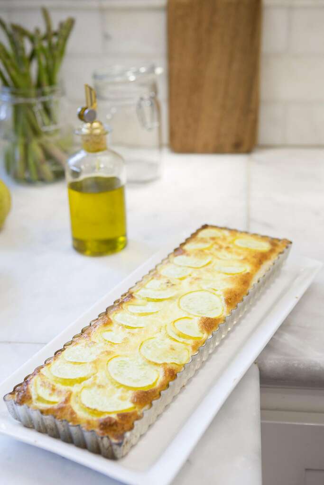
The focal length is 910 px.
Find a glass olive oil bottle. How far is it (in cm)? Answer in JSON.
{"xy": [97, 189], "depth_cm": 112.1}
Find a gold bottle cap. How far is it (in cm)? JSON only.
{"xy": [91, 124], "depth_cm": 107.7}
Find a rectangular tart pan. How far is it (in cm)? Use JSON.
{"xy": [157, 404], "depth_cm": 84.2}
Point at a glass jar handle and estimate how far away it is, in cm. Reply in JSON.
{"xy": [147, 112], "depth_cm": 141.2}
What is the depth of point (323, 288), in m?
1.070
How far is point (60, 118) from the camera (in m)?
1.357
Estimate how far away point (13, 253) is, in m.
1.170
